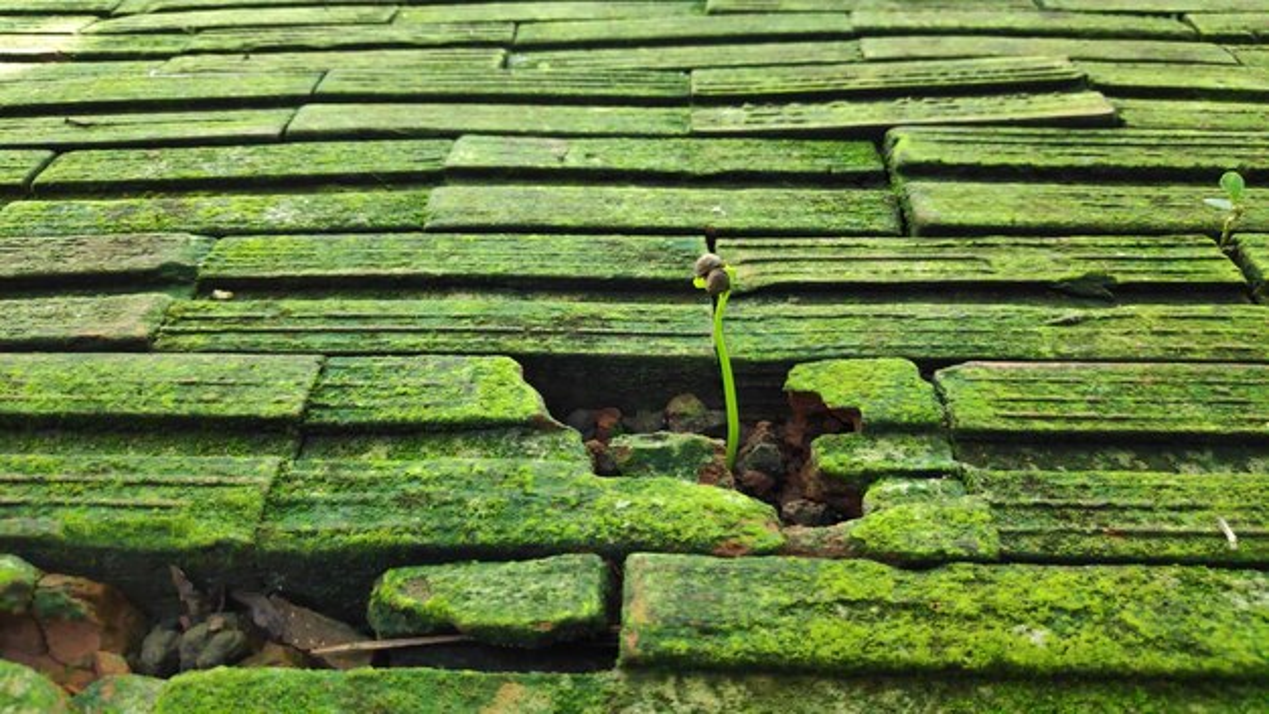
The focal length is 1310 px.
| closer: pixel <1124, 579> or the small green plant seen at <720, 295> | Pixel <1124, 579> |
| Euclidean pixel <998, 238>–the moss-covered brick seen at <440, 329> | 214 mm |
| camera depth of the moss-covered brick seen at <440, 329> | 463 mm |
